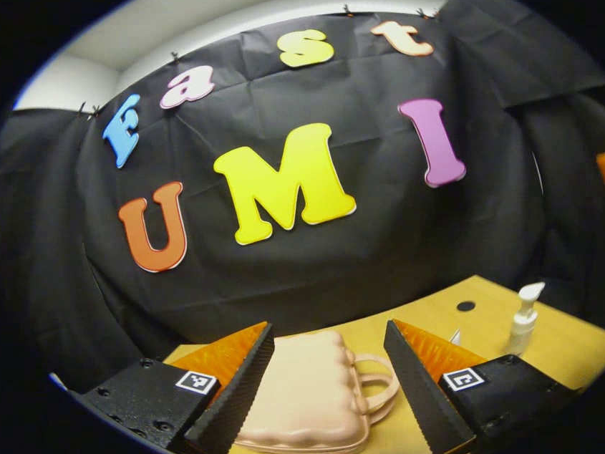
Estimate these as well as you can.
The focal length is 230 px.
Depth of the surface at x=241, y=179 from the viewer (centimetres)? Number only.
59.0
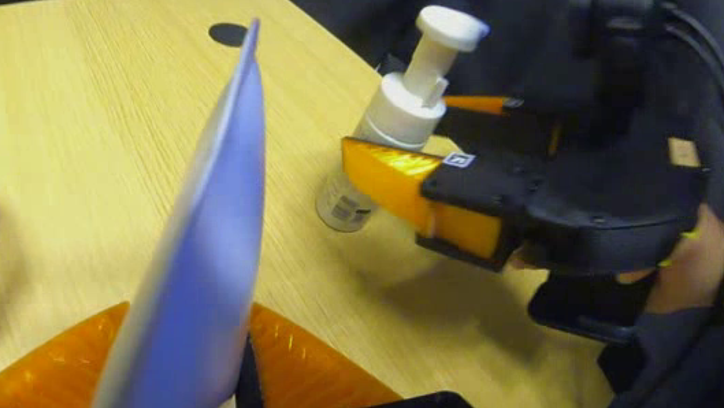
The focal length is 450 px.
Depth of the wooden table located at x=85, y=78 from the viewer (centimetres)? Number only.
31.1
